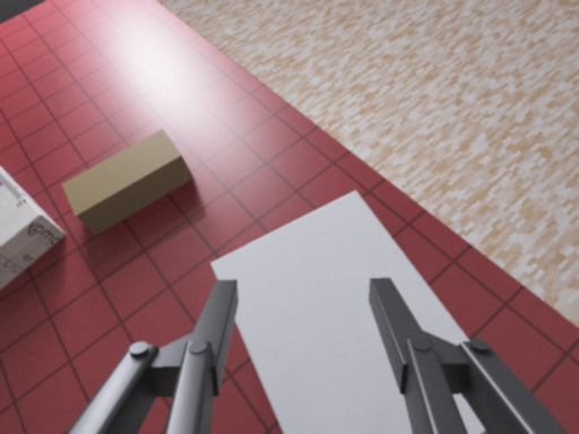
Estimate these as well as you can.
> How much left-right adjustment before the fingers are lined up with the box at <330, 321>? (in inches)
0.6 inches right to line up with the box at <330, 321>.
> How much left-right adjustment before the fingers are lined up with the block at <127, 182>? (in inches)
5.2 inches left to line up with the block at <127, 182>.
> How much left-right adjustment before the fingers are lined up with the surface at <444, 332>? (in inches)
2.8 inches right to line up with the surface at <444, 332>.
> How much left-right adjustment before the fingers are lined up with the surface at <290, 241>? (in inches)
0.2 inches left to line up with the surface at <290, 241>.
